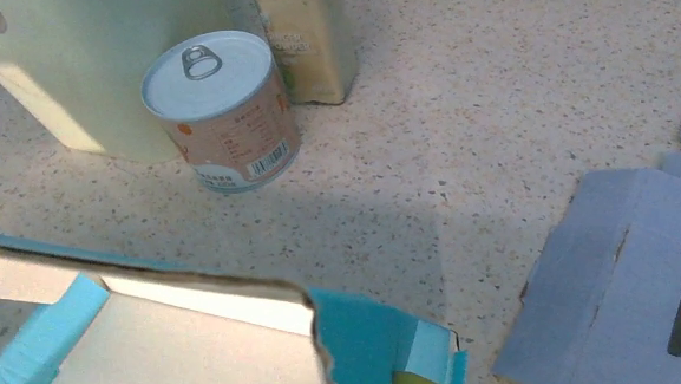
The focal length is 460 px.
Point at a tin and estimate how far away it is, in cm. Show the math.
Location: (214, 90)
Endpoints: (182, 43), (278, 174)
Span in pixels = sqrt((278 - 182)^2 + (174 - 43)^2) = 162 px
Real span: about 9.6 cm
Depth = focal length * real span / span in pixels = 460 * 9.6 / 162 = 27.3 cm
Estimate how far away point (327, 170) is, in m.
0.287
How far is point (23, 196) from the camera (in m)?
0.309
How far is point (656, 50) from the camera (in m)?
0.314
